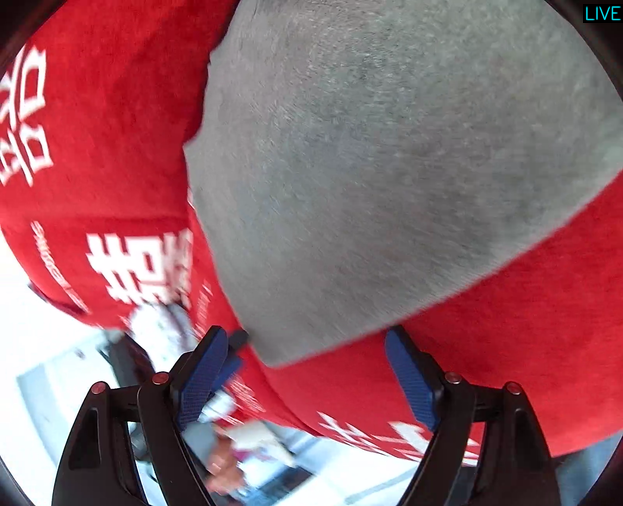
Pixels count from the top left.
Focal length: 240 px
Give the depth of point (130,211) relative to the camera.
I'd estimate 35cm.
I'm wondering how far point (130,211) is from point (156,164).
13cm or so.
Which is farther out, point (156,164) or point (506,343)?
Point (156,164) is further.
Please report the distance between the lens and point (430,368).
Depth: 7cm.
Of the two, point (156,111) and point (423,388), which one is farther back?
I'd go with point (156,111).
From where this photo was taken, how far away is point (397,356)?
Estimated at 10cm.
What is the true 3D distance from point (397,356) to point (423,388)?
3cm or so.
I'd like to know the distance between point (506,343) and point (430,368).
They're about 3cm apart.
